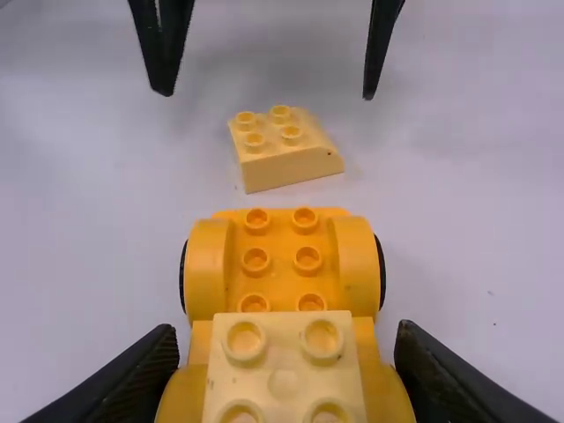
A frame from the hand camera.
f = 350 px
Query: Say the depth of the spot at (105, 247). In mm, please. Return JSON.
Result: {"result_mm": 138}
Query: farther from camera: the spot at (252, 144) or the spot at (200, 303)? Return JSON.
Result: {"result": "spot at (252, 144)"}
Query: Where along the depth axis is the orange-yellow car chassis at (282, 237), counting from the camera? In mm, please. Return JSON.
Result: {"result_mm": 111}
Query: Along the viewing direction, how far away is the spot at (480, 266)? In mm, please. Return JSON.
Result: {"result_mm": 129}
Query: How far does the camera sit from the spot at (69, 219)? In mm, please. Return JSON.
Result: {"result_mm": 148}
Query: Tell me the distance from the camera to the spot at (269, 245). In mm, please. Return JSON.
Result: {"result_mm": 109}
